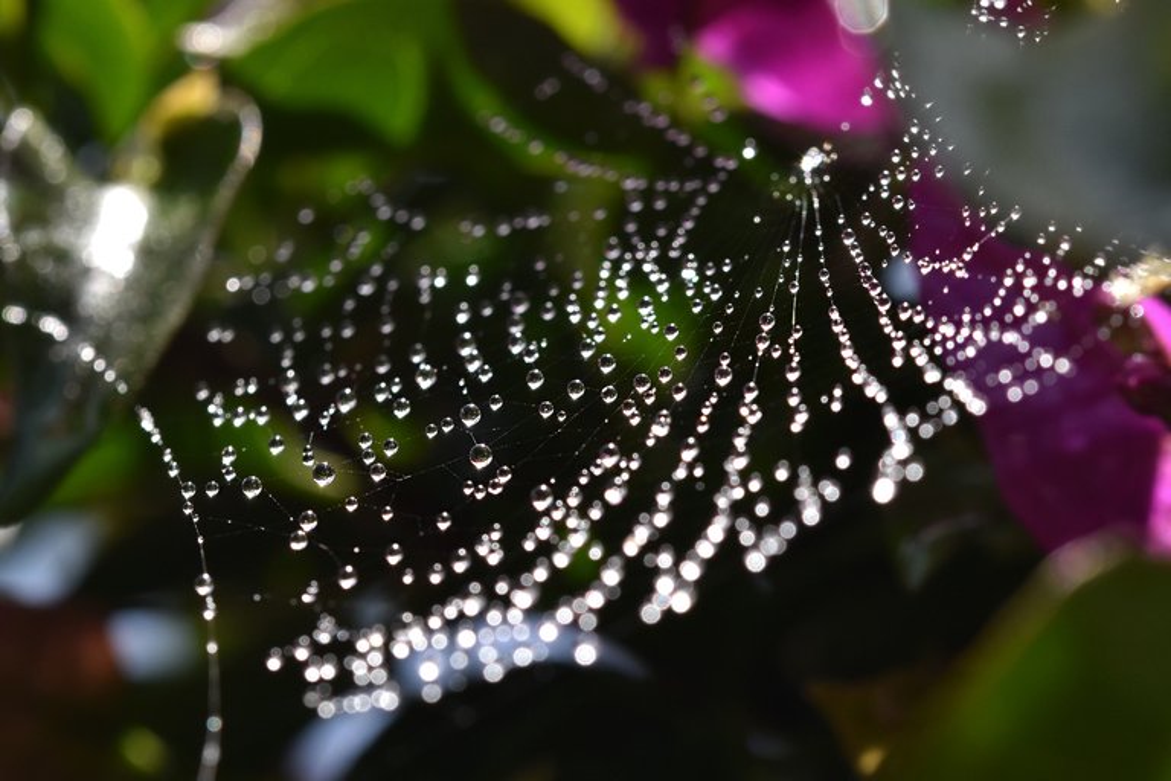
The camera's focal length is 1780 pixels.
Looking at this photo, what's the depth of the magenta petal near (1061, 421)?
149 mm.
